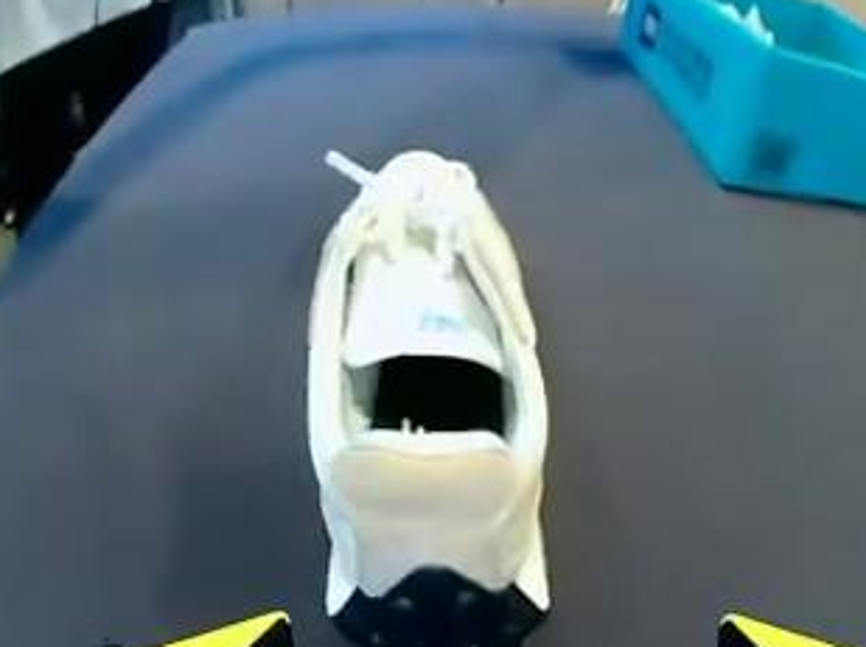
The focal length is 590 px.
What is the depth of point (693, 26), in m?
0.472
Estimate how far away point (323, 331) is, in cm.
21.7
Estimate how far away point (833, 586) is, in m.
0.261
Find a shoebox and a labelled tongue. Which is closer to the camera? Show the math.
Shoebox: pixel (800, 107), depth ≈ 40.7 cm
Labelled tongue: pixel (407, 312), depth ≈ 22.6 cm
Compare the depths: 22.6 < 40.7
Closer to the camera: labelled tongue
